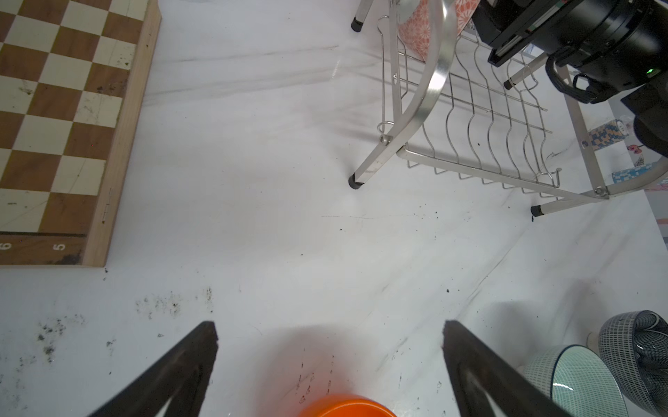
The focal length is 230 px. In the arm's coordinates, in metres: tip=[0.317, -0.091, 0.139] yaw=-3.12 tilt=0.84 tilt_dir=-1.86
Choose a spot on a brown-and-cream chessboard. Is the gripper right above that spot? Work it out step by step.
Brown-and-cream chessboard: at (54, 127)
Where the gripper would land: (284, 308)
Offset right in the picture ≈ -0.174 m
Offset up in the picture ≈ 0.120 m
Picture right, in the arm's axes = (cos(yaw), sin(yaw)) = (cos(-3.12), sin(-3.12)) = (-1.000, -0.022)
Picture up, in the arm's axes = (-sin(yaw), cos(yaw)) = (0.022, -1.000)
Move = offset right · picture right + offset up · picture up = -0.174 · (-1.000, -0.022) + 0.120 · (0.022, -1.000) = (0.177, -0.116) m
Target = tip + move = (0.317, -0.091) + (0.177, -0.116) = (0.494, -0.207) m
Length of the move = √(0.177² + (-0.116)²) = 0.212 m
Lined up (within 0.02 m)? 0.212 ≥ 0.02, so no
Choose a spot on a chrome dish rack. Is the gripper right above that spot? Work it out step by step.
Chrome dish rack: at (470, 108)
Where the gripper would land: (284, 308)
Offset right in the picture ≈ 0.281 m
Offset up in the picture ≈ 0.270 m
Picture right, in the arm's axes = (cos(yaw), sin(yaw)) = (cos(-3.12), sin(-3.12)) = (-1.000, -0.022)
Picture up, in the arm's axes = (-sin(yaw), cos(yaw)) = (0.022, -1.000)
Move = offset right · picture right + offset up · picture up = 0.281 · (-1.000, -0.022) + 0.270 · (0.022, -1.000) = (-0.275, -0.276) m
Target = tip + move = (0.317, -0.091) + (-0.275, -0.276) = (0.042, -0.367) m
Length of the move = √((-0.275)² + (-0.276)²) = 0.390 m
Lined up (within 0.02 m)? 0.390 ≥ 0.02, so no
